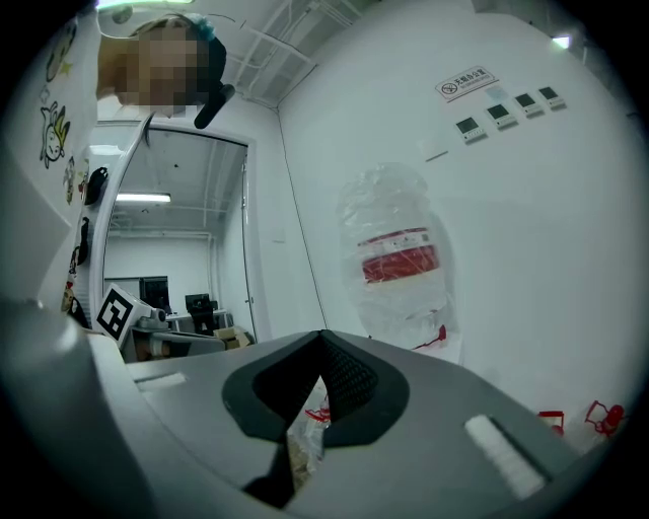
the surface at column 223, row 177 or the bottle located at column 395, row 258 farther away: The surface at column 223, row 177.
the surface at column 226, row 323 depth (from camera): 3171 mm.
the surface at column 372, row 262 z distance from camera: 336 mm.
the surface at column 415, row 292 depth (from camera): 290 mm.
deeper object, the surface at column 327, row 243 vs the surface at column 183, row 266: The surface at column 183, row 266.
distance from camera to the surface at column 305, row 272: 936 mm.
